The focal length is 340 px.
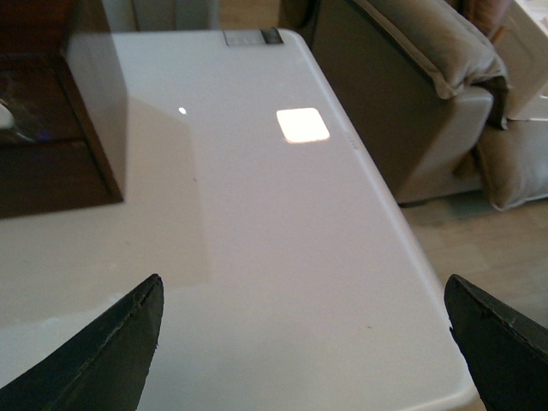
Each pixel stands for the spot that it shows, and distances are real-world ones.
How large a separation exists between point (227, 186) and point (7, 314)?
0.297 m

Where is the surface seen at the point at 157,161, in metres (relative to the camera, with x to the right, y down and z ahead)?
(-0.177, -0.073, 0.518)

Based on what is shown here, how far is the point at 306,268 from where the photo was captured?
0.436 meters

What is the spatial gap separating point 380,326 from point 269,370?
0.139m

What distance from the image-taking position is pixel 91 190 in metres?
0.410

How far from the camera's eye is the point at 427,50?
0.936 meters

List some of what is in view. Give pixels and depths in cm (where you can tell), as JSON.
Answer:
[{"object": "chest", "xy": [51, 120], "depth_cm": 32.7}, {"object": "beige sofa", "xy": [411, 77]}]

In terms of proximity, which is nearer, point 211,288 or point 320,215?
point 211,288

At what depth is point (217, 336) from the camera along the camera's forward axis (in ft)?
1.210

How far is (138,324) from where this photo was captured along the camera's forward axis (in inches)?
3.27

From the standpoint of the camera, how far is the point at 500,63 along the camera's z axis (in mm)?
941

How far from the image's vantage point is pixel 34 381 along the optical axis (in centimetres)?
6.2

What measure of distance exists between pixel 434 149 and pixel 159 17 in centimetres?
87.1

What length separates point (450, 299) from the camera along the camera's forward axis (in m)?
0.098

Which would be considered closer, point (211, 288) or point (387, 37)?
point (211, 288)

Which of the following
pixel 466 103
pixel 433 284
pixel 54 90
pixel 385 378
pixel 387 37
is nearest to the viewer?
pixel 54 90

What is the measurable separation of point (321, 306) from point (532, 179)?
1113 mm

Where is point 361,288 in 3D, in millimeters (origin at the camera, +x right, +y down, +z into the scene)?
(110, 99, 427)
